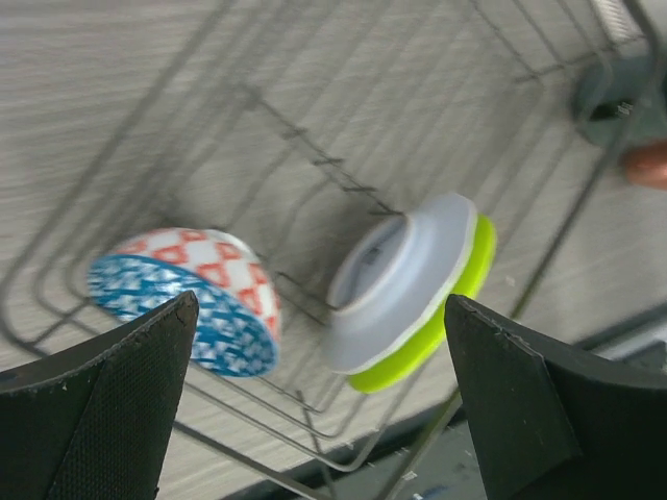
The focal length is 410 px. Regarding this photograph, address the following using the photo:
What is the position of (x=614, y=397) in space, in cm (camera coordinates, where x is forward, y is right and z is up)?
(6.4, 4.4, -2.3)

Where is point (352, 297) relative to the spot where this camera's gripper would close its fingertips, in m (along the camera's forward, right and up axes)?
(0.109, 0.015, -0.010)

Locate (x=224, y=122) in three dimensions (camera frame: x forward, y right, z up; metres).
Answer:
(0.307, -0.083, 0.098)

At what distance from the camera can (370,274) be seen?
10.32 inches

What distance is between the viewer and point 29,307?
276mm

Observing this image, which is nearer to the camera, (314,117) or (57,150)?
(57,150)

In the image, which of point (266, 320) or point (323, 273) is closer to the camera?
point (266, 320)

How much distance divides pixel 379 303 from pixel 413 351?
0.034m

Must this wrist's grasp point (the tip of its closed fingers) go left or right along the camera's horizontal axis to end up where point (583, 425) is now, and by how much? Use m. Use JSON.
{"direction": "right", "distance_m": 0.047}

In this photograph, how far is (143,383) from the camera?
0.104 metres

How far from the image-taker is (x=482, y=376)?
0.116 metres

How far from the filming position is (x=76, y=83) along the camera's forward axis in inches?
10.71

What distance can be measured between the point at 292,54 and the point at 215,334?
223mm

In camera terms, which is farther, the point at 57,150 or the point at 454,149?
the point at 454,149

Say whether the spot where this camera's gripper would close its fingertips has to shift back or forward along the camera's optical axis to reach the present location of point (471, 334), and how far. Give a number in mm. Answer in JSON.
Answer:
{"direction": "back", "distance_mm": 25}

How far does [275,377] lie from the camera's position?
343 millimetres

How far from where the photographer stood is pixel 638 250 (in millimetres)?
484

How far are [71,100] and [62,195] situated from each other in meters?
0.064

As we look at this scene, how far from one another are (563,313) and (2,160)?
52.4 cm

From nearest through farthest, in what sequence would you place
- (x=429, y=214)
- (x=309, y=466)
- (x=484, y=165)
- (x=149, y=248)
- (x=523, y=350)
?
(x=523, y=350) < (x=149, y=248) < (x=429, y=214) < (x=309, y=466) < (x=484, y=165)

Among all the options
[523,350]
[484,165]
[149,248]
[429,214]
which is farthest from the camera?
[484,165]

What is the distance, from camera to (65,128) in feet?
0.895

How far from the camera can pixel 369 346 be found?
0.767 ft

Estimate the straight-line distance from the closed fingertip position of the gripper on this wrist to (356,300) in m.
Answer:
0.104

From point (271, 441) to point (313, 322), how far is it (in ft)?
0.355

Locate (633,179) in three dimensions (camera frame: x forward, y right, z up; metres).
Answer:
(0.455, 0.336, 0.082)

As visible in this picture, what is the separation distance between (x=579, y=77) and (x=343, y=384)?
1.293 ft
